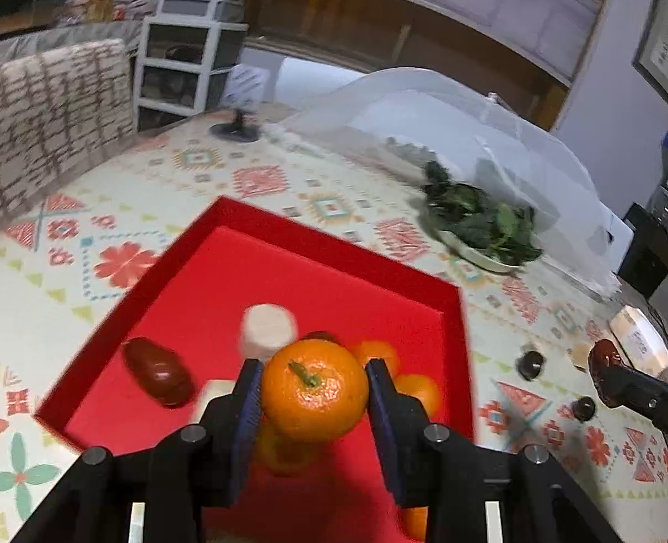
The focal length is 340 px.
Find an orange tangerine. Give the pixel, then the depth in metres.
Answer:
[314,389], 0.097 metres

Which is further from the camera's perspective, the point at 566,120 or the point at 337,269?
the point at 566,120

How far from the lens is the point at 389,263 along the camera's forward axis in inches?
11.56

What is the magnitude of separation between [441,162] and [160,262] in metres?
0.54

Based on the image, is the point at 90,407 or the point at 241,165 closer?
the point at 90,407

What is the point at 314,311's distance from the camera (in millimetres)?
263

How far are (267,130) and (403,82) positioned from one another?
0.25 meters

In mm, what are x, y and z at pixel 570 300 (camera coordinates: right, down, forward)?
(397, 45, 465)

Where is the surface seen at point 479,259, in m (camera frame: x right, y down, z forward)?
(0.186, -0.016, 0.405)

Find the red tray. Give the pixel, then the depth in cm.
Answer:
(230, 259), 27.3 cm

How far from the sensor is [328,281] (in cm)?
29.4

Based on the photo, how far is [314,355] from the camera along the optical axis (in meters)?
0.10

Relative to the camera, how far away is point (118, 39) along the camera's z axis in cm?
45.3

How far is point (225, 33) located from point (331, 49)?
521mm

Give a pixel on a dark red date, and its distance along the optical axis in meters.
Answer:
[160,372], 0.154 meters

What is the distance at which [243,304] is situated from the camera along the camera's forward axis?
24.4 cm

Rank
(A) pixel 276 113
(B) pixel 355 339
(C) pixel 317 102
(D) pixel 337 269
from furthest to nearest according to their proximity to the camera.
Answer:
(A) pixel 276 113 > (C) pixel 317 102 > (D) pixel 337 269 > (B) pixel 355 339

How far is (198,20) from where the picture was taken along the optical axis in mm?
1008

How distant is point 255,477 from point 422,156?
58.0cm

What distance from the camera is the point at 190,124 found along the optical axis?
1.563ft
